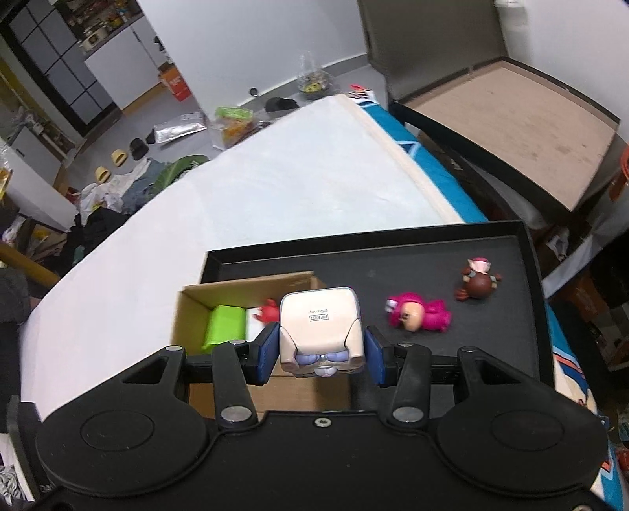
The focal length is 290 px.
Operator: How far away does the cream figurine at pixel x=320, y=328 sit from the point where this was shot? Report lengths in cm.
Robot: Its depth is about 13.0 cm.
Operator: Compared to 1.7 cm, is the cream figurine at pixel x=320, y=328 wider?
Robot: yes
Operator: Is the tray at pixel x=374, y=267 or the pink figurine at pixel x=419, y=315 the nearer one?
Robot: the pink figurine
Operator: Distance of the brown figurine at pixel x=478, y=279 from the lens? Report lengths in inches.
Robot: It's 11.1 in away.
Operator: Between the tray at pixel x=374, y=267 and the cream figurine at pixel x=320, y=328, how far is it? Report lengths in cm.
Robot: Around 23.2 cm.
